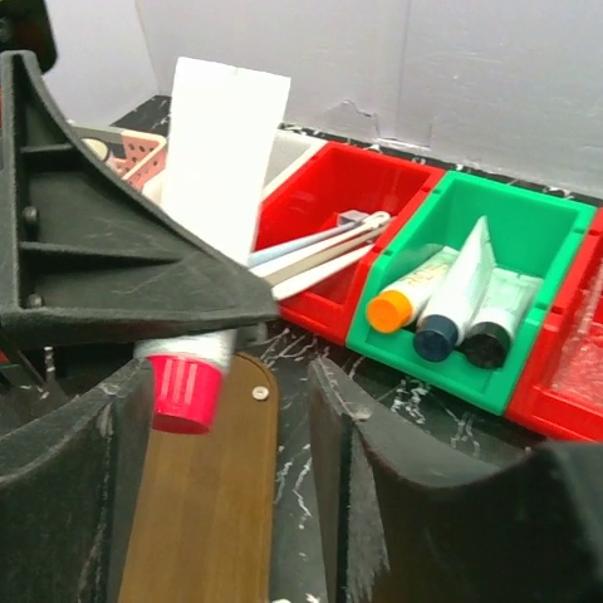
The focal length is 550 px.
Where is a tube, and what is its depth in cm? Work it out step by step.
Location: (445, 317)
Edges: (443, 281), (479, 302)
Apparent size = sqrt((479 - 443)^2 + (302 - 281)^2) = 42 px
Actual size: about 2.9 cm
Depth = focal length * actual size / apparent size = 550 * 2.9 / 42 = 38.0 cm
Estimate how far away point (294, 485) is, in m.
0.374
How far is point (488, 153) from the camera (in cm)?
60.1
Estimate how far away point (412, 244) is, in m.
0.428
